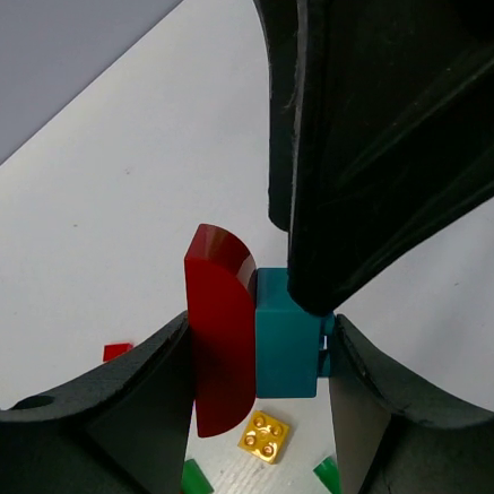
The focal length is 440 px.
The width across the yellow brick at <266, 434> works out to 3 cm.
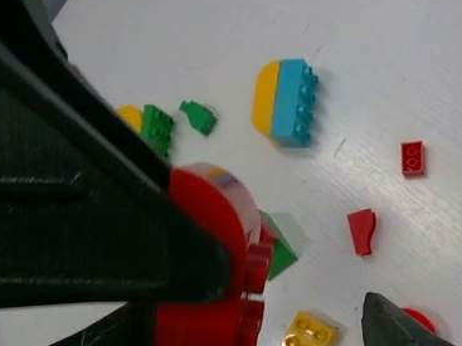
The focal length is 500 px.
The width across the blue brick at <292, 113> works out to 3 cm.
